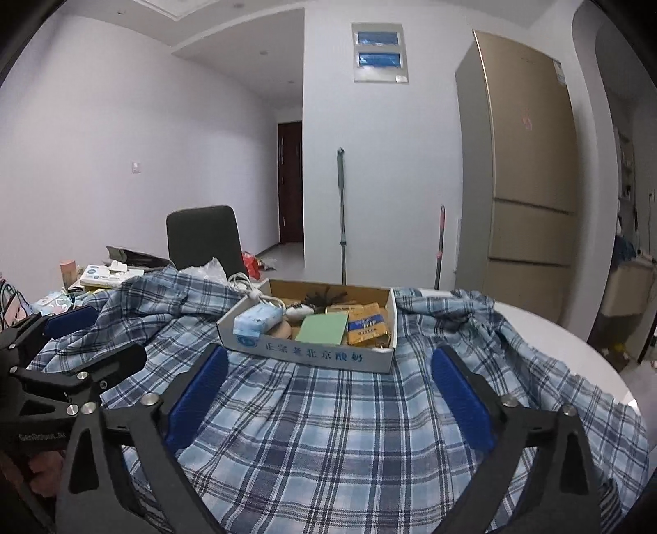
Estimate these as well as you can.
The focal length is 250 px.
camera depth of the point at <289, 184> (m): 4.05
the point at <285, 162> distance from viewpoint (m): 3.95
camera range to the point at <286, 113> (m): 3.65
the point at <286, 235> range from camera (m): 4.35
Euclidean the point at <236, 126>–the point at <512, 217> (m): 3.11
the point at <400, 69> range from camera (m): 1.10
